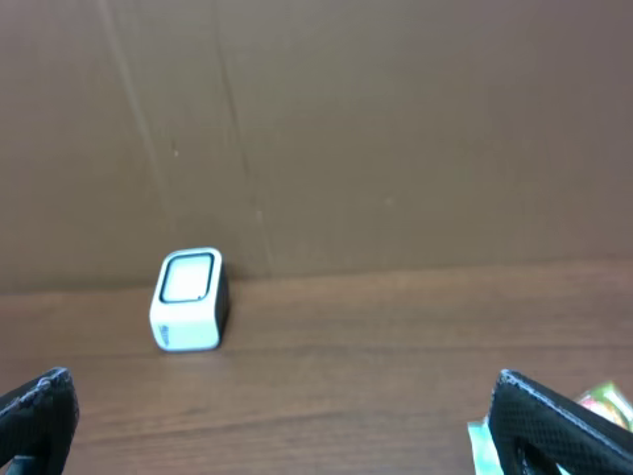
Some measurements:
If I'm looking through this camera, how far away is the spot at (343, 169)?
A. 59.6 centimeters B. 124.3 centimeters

A

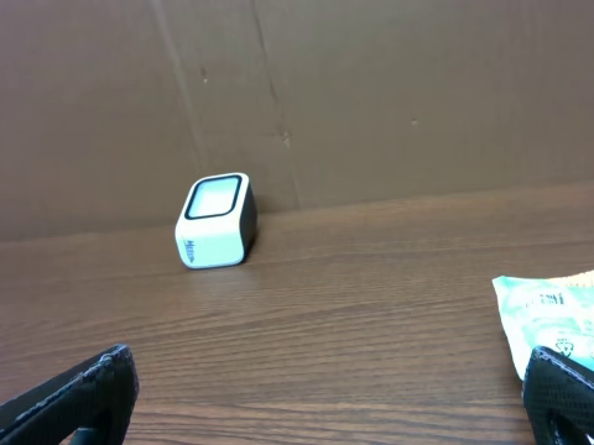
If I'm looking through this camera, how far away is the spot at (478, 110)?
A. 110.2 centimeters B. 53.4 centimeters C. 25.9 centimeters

B

